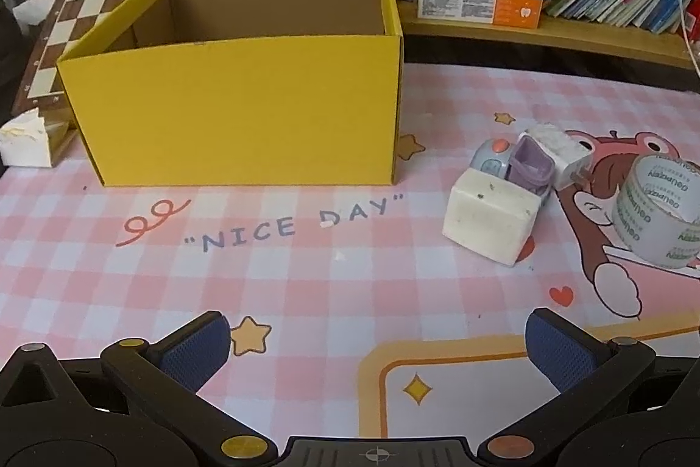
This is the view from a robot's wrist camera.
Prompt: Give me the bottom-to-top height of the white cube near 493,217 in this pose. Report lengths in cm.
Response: 4.3 centimeters

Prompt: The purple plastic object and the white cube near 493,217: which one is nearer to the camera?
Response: The white cube

